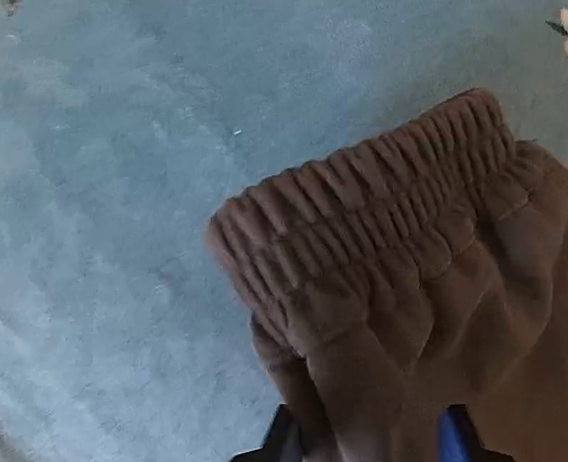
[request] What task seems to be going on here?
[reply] The gripper seems to be handling a piece of clothing, perhaps to fold it or pick it up.
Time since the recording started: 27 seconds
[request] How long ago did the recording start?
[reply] The recording started 27 seconds ago.
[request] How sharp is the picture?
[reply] The picture is somewhat soft, though the folds in the fabric can still be made out.
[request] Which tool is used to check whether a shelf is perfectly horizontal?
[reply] A spirit level
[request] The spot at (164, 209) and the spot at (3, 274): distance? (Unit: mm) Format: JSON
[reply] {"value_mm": 86}
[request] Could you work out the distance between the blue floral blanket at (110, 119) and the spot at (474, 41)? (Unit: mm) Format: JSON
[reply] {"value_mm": 182}
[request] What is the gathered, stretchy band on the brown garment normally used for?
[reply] It normally keeps the garment snugly in place on the wearer's body.
